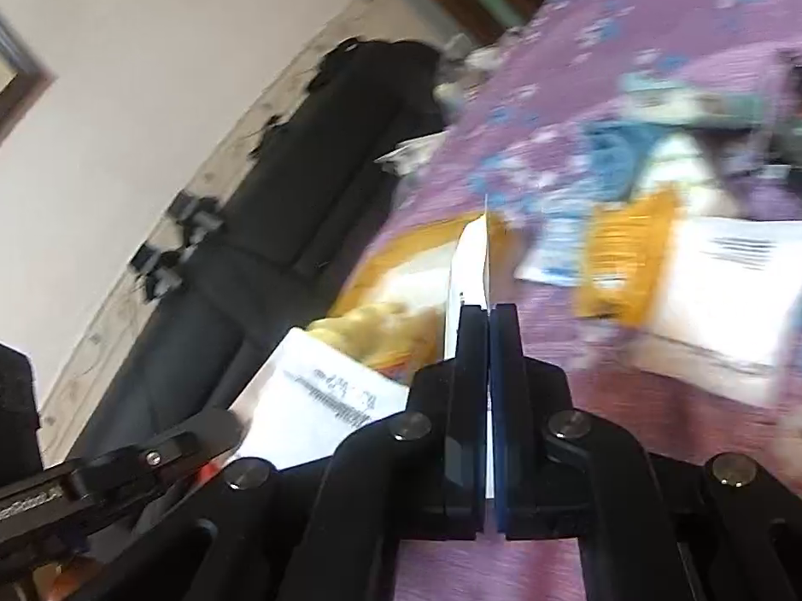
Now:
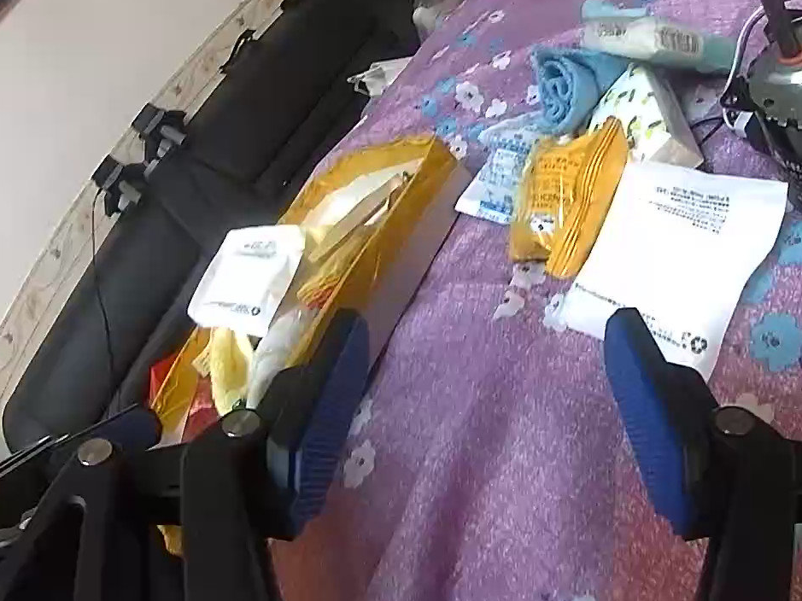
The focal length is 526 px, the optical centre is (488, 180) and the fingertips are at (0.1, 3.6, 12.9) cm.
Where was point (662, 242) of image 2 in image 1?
[720, 285]
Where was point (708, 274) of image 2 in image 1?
[763, 308]
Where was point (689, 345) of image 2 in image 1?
[755, 371]
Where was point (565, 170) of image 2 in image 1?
[630, 232]
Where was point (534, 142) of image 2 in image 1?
[592, 209]
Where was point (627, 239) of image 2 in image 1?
[688, 287]
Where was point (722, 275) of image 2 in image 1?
[774, 308]
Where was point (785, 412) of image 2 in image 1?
out of view
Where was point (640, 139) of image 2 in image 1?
[687, 198]
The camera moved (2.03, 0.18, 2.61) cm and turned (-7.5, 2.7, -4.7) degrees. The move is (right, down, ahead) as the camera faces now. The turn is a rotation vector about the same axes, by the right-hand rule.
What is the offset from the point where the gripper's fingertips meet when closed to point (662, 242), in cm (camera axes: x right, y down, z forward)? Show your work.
In image 1: (720, 285)
Lens distortion: too large to triangulate
Depth by eye ≈ 18.3 cm
Right of the camera ≈ 6.3 cm
Down from the camera ≈ 2.3 cm
Offset = (right, down, depth) - fingertips = (6.3, 2.3, 18.3) - (0.1, 3.6, 12.9) = (6.2, -1.3, 5.4) cm
Is that point where the fingertips would close? no
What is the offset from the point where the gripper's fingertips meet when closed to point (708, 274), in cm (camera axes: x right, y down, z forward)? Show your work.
In image 1: (763, 308)
Lens distortion: too large to triangulate
Depth by eye ≈ 16.5 cm
Right of the camera ≈ 7.5 cm
Down from the camera ≈ 3.2 cm
Offset = (right, down, depth) - fingertips = (7.5, 3.2, 16.5) - (0.1, 3.6, 12.9) = (7.4, -0.4, 3.6) cm
Is that point where the fingertips would close? no
